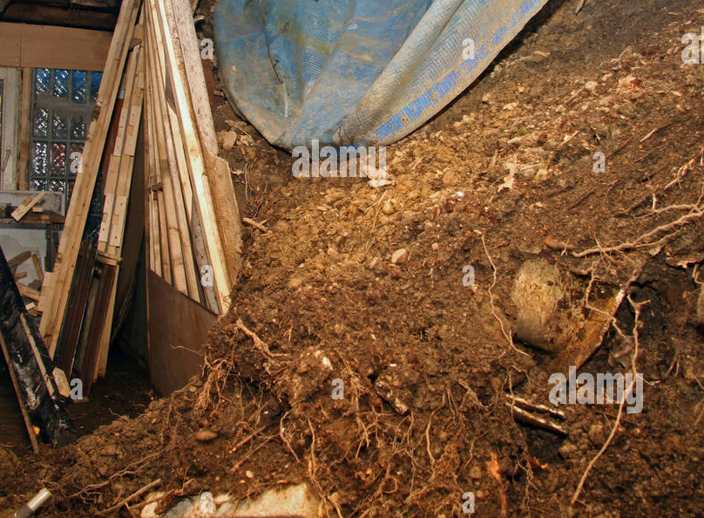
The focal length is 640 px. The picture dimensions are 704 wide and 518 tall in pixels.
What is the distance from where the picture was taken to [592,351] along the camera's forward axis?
208cm

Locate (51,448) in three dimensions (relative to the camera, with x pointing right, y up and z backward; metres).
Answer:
(-1.49, -0.93, -3.24)

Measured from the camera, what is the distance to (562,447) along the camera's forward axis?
203cm

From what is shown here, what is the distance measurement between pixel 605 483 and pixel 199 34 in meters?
3.41

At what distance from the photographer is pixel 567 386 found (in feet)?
6.84

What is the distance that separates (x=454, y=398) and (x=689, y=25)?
1.59 meters

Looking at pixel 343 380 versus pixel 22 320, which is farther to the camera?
pixel 22 320

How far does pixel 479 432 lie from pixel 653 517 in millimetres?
513

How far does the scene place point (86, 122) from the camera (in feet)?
20.8

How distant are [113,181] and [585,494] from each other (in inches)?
152

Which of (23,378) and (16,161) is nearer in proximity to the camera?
(23,378)

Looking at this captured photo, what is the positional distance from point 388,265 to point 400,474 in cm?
68

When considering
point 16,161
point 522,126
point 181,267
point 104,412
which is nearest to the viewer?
point 522,126

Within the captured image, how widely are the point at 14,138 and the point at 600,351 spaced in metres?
5.88

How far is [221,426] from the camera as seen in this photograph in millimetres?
2268

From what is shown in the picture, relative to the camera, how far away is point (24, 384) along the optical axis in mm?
3634

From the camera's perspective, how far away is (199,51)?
3.73 meters

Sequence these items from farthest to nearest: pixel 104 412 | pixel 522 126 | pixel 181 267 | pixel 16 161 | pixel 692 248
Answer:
pixel 16 161, pixel 104 412, pixel 181 267, pixel 522 126, pixel 692 248

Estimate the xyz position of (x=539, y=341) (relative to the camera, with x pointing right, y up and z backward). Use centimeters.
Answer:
(62, -27, -216)

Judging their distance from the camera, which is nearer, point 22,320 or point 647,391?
point 647,391

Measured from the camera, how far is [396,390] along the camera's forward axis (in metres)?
1.99

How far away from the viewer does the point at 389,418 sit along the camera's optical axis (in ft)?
6.50

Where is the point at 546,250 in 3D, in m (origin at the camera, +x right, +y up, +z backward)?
(0.63, 0.03, -2.10)
